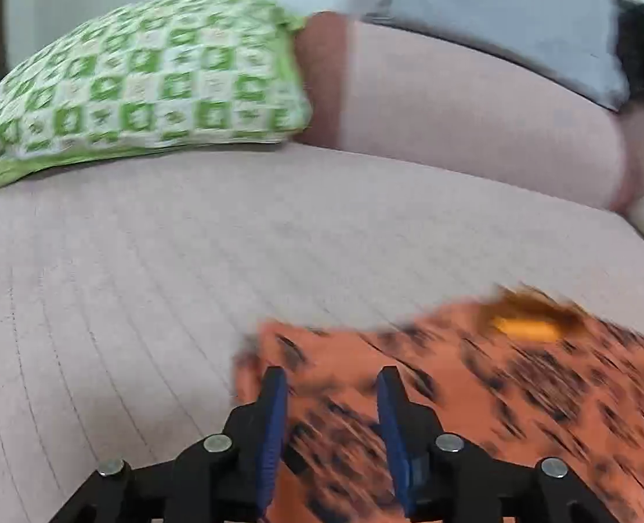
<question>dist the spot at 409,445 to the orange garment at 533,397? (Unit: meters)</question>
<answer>About 0.206 m.</answer>
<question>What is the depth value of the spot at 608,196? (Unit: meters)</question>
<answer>About 0.602 m.</answer>
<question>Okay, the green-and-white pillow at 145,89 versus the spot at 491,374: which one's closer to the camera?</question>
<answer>The spot at 491,374.</answer>
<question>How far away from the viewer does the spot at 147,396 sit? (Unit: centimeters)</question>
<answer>About 20.5 cm.</answer>
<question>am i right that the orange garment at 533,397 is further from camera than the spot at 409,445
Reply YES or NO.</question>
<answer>YES.</answer>
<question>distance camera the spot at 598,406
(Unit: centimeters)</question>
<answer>About 21.2 cm.</answer>
